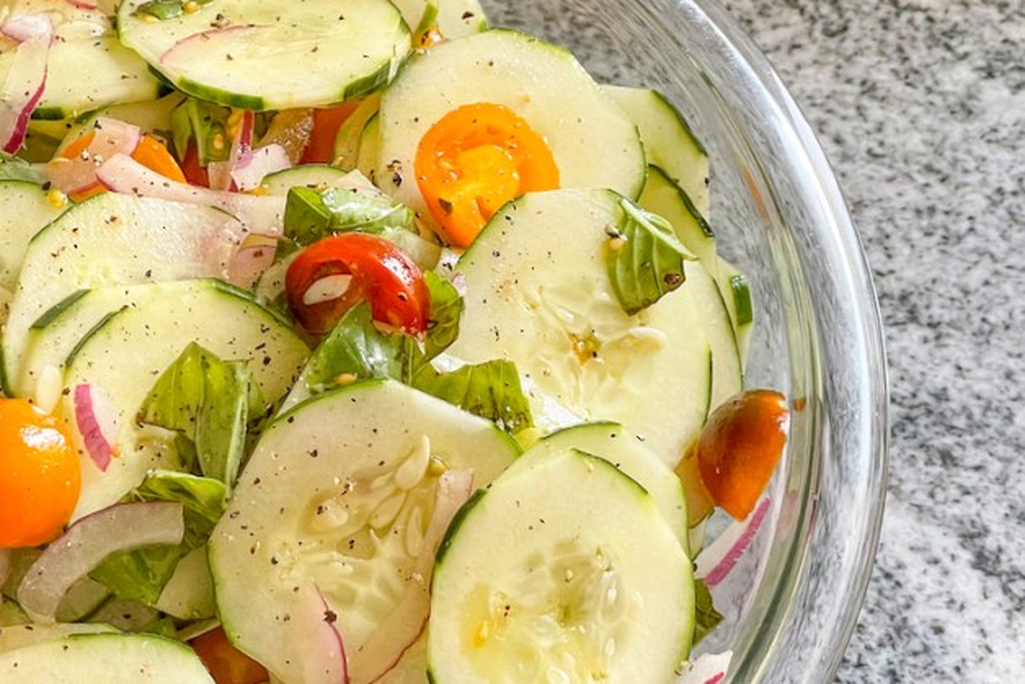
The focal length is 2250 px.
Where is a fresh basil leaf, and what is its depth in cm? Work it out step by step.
Pixel: (164, 560)
Edge pixels: (116, 596), (206, 477)
Size in pixels = √((206 - 116)² + (596 - 477)²) = 149 px
True size ≈ 2.2 cm
Distance from the camera = focal length × true size / size in pixels = 2250 × 2.2 / 149 = 33.2 cm
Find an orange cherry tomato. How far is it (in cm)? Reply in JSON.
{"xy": [0, 474], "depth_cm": 32.1}
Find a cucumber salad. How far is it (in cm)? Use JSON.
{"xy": [136, 430], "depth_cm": 33.7}
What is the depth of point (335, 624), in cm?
32.3
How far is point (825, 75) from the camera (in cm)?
43.6
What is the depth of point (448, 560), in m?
0.317
